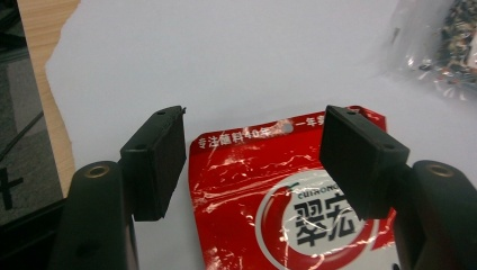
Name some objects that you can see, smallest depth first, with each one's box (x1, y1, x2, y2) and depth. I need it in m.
1. red seasoning packet: [189, 111, 398, 270], 0.159 m
2. white paper sheet: [46, 0, 477, 269], 0.206 m
3. clear plastic bag: [386, 0, 477, 97], 0.236 m

